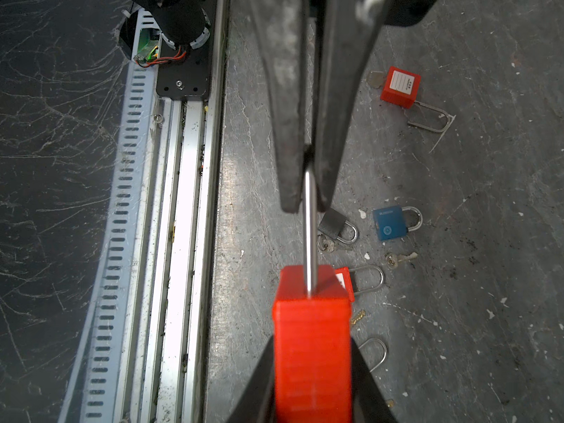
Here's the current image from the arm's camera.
- I need the approach-axis distance from the fingertips to the key near (393, 259). (in mm) Format: JSON
- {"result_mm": 183}
- How far the fingers are from the dark blue padlock near (390, 222)? (in mm) Format: JSON
- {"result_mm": 235}
- Is the gripper to the left of the key near (393, 259) in the image? Format: JSON
- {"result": true}
